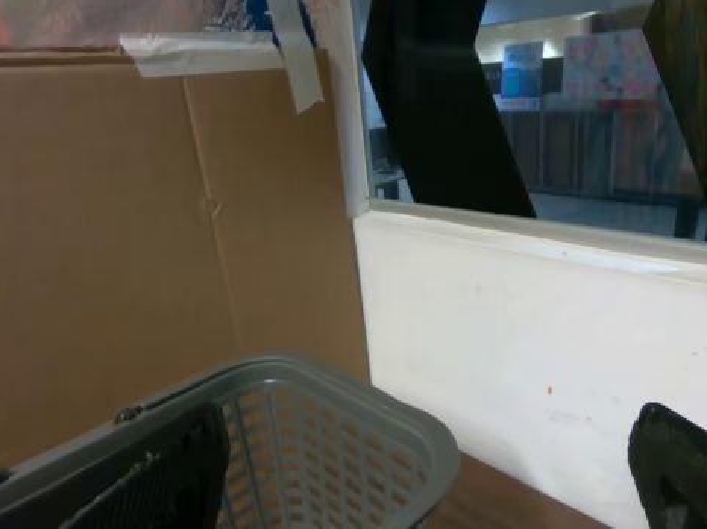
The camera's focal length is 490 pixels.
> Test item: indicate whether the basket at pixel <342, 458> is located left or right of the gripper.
Left
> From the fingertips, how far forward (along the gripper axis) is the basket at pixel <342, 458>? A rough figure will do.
~28 centimeters
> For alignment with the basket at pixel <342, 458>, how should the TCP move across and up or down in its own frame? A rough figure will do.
Left by 8 centimeters, down by 33 centimeters
